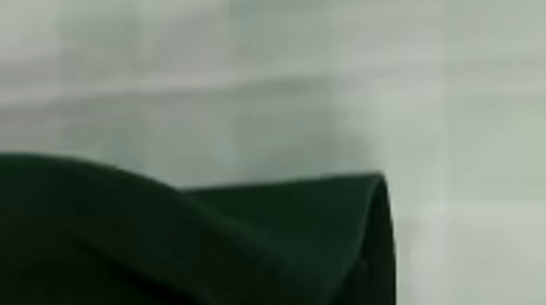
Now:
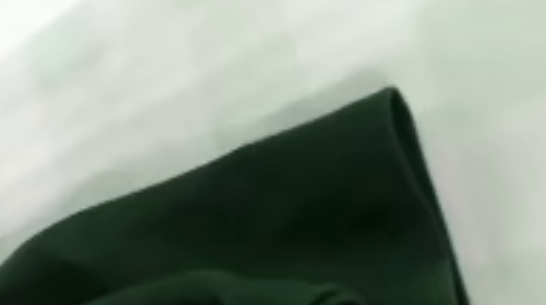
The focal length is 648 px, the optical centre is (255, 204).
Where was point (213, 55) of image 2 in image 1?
[248, 78]
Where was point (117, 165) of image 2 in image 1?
[127, 143]
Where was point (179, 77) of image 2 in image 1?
[209, 85]
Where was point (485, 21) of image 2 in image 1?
[489, 138]
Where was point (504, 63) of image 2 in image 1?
[494, 177]
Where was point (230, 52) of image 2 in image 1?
[265, 81]
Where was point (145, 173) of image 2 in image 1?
[155, 160]
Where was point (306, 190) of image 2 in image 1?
[311, 230]
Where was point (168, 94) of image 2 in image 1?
[194, 97]
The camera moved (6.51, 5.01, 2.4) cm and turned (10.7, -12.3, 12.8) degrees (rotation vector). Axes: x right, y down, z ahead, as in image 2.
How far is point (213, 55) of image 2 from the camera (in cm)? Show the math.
In image 1: (248, 78)
Lens distortion: small
Without the rotation = (248, 78) rotated by (-10.7, 12.3, -12.8) degrees = (373, 188)
Disparity in x = 373 - 213 = 160 px
Pixels from centre = 373 - 255 = 118 px
Depth = (focal length · move right - pixels from centre · move ahead) / disparity = (648 · 6.51 - 118 · 2.4) / 160 = (4218.48 - 283.2) / 160 = 3935.28 / 160 = 24.6 cm
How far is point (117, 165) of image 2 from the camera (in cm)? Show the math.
In image 1: (127, 143)
Lens distortion: small
Without the rotation = (127, 143) rotated by (-10.7, 12.3, -12.8) degrees = (270, 278)
Disparity in x = 270 - 117 = 153 px
Pixels from centre = 270 - 255 = 15 px
Depth = (focal length · move right - pixels from centre · move ahead) / disparity = (648 · 6.51 - 15 · 2.4) / 153 = (4218.48 - 36) / 153 = 4182.48 / 153 = 27.3 cm
